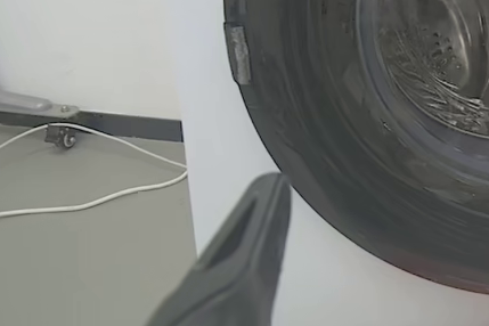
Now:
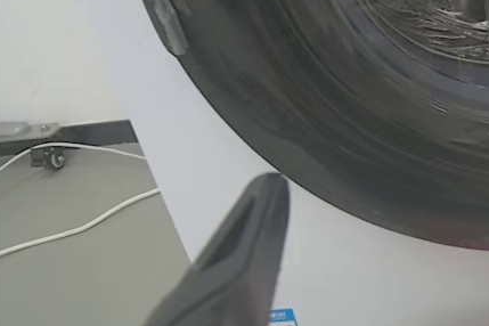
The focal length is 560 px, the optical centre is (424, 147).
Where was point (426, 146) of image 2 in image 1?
[413, 191]
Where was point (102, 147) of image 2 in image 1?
[113, 137]
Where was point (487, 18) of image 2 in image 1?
[480, 97]
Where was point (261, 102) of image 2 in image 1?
[294, 132]
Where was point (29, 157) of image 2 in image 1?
[44, 132]
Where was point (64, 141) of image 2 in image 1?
[79, 124]
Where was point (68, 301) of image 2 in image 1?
[60, 269]
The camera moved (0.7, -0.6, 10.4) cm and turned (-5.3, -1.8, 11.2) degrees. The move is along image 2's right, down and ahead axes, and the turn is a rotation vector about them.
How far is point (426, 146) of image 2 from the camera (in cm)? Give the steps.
In image 1: (413, 191)
Lens distortion: small
Without the rotation = (413, 191) rotated by (5.3, 1.8, -11.2) degrees = (434, 139)
Parallax in x = 434 - 426 = 8 px, too small to triangulate
Estimated depth ≈ 39.4 cm
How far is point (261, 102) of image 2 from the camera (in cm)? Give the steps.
In image 1: (294, 132)
Lens distortion: small
Without the rotation = (294, 132) rotated by (5.3, 1.8, -11.2) degrees = (306, 104)
Parallax in x = 306 - 261 = 45 px
Pixels from centre = 306 - 424 = -118 px
Depth = (focal length · move right - pixels from centre · move ahead) / parallax = (560 · 0.7 - (-118) · 10.4) / 45 = (392 - (-1227.2)) / 45 = 1619.2 / 45 = 36.0 cm
